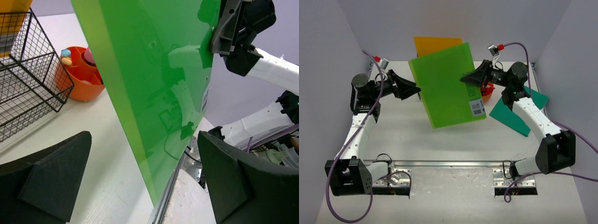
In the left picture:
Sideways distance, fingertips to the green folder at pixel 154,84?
right 0.9 cm
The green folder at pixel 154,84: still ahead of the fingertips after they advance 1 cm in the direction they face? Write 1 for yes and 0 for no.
1
